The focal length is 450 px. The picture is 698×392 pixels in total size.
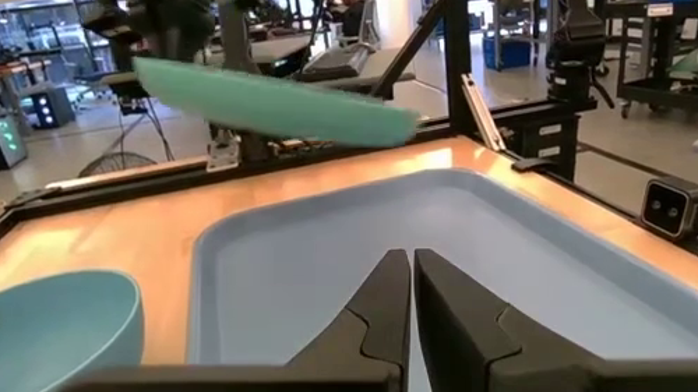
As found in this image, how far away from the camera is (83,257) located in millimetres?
542

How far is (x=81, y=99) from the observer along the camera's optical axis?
5.002 m

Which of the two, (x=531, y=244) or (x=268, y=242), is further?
(x=268, y=242)

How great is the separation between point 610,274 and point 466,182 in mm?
231

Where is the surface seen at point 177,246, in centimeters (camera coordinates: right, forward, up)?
(-19.9, 53.6, -5.8)

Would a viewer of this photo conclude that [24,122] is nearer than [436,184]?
No

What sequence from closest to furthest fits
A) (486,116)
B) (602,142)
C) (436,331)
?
(436,331) → (486,116) → (602,142)

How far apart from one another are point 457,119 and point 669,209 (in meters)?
0.417

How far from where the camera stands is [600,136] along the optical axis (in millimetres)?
2856

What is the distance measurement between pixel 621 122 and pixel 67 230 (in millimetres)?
3387

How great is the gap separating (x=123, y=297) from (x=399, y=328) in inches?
12.31

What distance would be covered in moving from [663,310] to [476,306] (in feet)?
1.019

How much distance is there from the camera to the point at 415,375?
0.295 metres

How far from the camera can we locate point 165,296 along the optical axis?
437 mm

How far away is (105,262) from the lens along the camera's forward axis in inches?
20.44

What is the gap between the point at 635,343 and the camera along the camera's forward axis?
292 millimetres

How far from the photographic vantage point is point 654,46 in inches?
117.75

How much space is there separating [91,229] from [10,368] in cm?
31.2

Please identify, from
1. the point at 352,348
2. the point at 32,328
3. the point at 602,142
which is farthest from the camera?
the point at 602,142

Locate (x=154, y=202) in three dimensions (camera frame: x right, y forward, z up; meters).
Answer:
(-0.286, 0.674, -0.010)

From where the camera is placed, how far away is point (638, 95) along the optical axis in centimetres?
304.6

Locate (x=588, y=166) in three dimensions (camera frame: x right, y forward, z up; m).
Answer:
(1.337, 2.465, 0.164)

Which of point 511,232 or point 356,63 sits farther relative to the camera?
point 356,63
